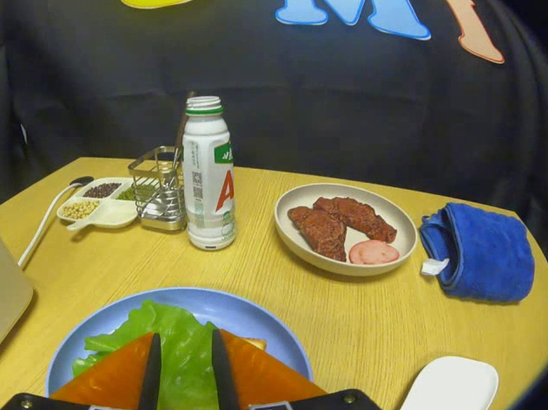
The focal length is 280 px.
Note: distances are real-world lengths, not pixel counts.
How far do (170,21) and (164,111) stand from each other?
0.27 metres

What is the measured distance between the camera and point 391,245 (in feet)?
1.24

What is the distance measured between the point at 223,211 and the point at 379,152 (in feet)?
1.50

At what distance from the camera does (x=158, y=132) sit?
651 mm

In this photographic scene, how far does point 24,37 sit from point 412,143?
3.695 feet

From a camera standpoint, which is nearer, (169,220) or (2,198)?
(169,220)

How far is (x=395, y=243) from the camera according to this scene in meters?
0.38

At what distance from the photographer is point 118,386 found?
7.2cm

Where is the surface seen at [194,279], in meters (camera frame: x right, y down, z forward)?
(-0.085, 0.096, 0.299)

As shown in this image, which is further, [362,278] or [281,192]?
[281,192]

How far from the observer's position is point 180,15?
0.50m

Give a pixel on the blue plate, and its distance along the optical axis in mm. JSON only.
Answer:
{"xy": [225, 305], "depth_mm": 239}

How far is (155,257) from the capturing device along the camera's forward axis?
326 millimetres

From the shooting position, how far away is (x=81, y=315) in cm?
21.7

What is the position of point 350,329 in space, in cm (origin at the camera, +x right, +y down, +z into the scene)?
(8.5, 13.6, 25.3)

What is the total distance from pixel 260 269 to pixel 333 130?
16.95 inches

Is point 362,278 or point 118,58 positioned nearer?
point 362,278

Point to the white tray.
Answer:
[446, 400]

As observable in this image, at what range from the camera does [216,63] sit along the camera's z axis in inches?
22.29
